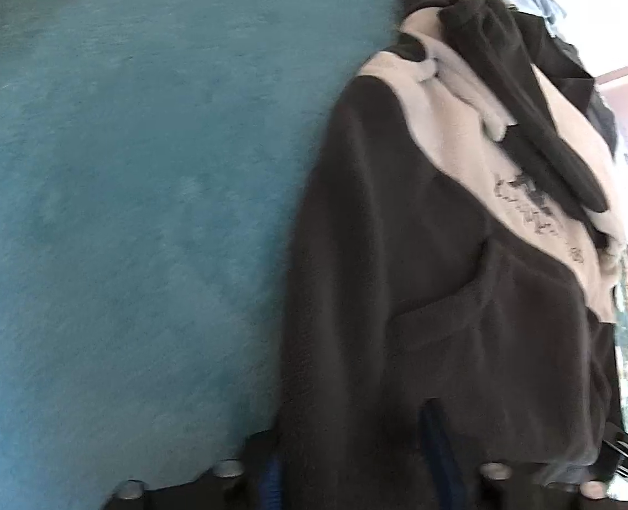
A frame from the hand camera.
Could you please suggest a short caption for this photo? Two-tone hoodie on teal fabric
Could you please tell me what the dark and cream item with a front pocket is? It is a fleece hooded sweatshirt.
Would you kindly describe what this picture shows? A dark grey and cream fleece top with a front pocket and some lettering on its chest lies on a teal surface, with parts of a black gripper visible along the bottom edge.
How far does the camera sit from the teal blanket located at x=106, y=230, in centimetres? The camera is 9.1 cm from the teal blanket located at x=106, y=230.
